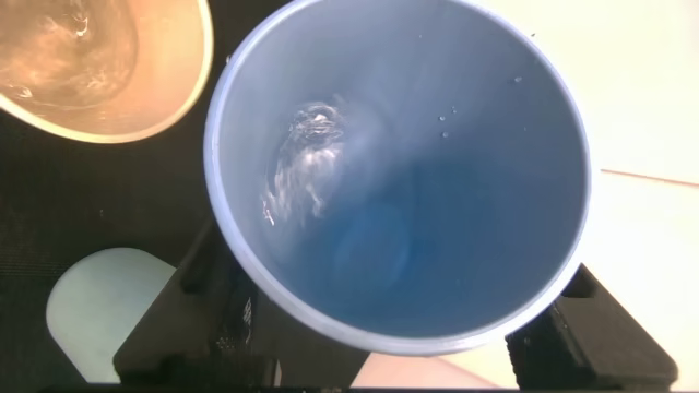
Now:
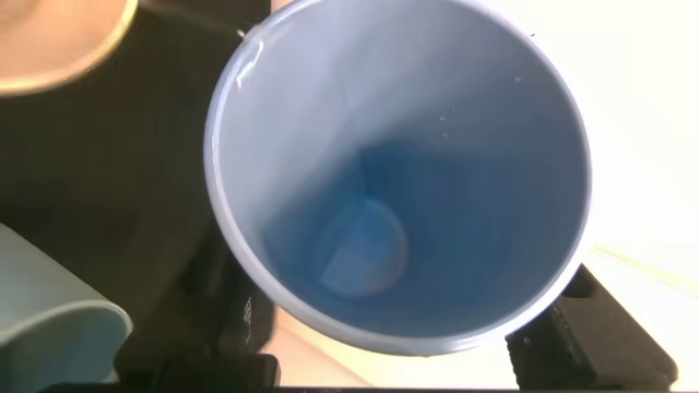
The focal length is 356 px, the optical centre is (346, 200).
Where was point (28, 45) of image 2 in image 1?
[148, 106]
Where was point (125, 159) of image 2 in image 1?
hidden
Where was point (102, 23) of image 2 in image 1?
[190, 76]
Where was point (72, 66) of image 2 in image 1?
[177, 112]
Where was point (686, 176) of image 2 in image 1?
out of view
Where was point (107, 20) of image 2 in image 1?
[194, 73]
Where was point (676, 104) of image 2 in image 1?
out of view
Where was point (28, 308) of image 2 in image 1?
hidden
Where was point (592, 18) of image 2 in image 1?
out of view
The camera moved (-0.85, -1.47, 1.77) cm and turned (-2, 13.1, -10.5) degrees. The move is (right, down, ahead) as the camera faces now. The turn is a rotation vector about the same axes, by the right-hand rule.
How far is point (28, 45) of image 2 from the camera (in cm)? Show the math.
Match in image 1: (148, 106)
Lens distortion: small
With the camera's turn undone = (148, 106) rotated by (2, -13.1, 10.5) degrees = (48, 26)
Shift in x = 48 − 28 = 20 px
Pixels from centre = 48 − 346 = -298 px
Depth = (focal length × move right − pixels from centre × move ahead) ÷ shift = (356 × (-0.85) − (-298) × 1.77) ÷ 20 = (-302.6 − (-527.46)) ÷ 20 = 224.86 ÷ 20 = 11.2 cm
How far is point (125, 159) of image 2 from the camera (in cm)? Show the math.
Match in image 1: hidden, so can't triangulate
Depth ≈ 24.1 cm
